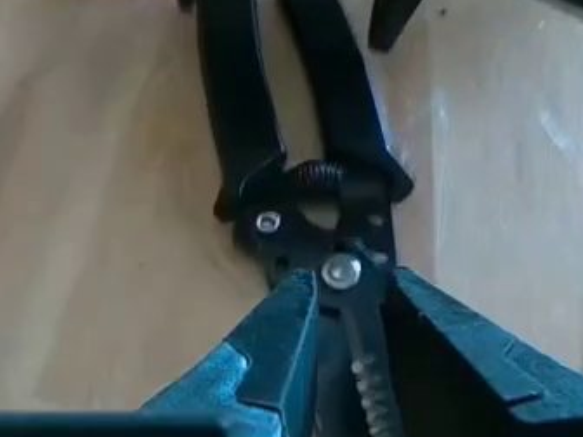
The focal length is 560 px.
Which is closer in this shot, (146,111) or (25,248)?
(25,248)

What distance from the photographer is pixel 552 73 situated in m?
0.186

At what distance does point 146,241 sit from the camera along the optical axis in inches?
5.49

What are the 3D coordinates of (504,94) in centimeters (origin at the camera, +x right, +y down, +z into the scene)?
(6.9, -4.0, 17.8)

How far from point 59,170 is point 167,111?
3.4 centimetres

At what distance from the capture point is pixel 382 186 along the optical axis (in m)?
0.146

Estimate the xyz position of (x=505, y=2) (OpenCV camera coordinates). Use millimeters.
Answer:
(79, -80, 203)

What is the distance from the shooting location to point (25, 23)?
0.173m

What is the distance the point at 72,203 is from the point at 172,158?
0.093 feet

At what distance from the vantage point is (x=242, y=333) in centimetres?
7.7

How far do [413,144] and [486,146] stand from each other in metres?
0.023

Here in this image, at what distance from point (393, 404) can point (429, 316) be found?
0.044 m

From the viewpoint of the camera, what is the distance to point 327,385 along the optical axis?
0.121 m

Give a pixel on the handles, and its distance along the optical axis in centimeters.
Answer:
[259, 75], 15.9 centimeters

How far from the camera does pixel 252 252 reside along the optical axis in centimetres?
13.8

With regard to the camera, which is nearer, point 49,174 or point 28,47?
point 49,174

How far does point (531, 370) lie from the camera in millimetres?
66

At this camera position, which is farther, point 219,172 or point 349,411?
point 219,172
